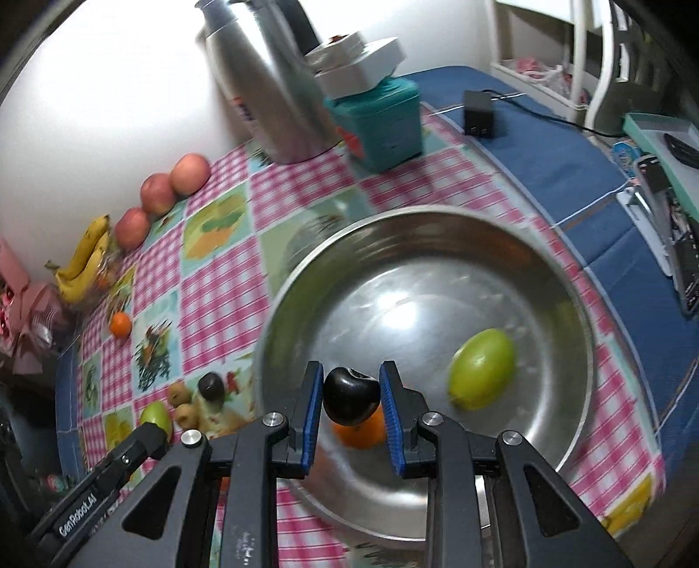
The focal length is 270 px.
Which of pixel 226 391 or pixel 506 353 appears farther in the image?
pixel 226 391

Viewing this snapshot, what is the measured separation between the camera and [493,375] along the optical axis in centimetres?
13.0

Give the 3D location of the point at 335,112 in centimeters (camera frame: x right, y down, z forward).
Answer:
(-1.2, -18.0, 21.2)

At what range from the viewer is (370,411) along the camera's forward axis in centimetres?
11.8

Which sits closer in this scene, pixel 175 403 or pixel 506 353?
pixel 506 353

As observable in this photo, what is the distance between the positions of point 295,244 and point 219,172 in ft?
0.860

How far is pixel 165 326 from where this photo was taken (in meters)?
0.274

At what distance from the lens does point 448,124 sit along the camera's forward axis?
269 millimetres

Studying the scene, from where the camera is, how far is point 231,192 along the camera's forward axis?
0.332 m

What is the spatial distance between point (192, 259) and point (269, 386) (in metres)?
0.221

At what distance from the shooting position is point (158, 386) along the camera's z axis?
243mm

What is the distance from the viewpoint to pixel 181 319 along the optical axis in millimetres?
267

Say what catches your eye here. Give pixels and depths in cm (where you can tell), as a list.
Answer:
- orange (361, 431)
- green fruit (481, 376): 13.3 cm

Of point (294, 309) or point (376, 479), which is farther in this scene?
point (294, 309)

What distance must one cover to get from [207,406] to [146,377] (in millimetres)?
125

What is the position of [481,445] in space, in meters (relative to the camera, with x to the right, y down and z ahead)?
(0.043, 0.046, 0.069)

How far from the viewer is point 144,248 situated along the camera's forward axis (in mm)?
372

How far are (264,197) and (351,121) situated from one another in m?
0.146
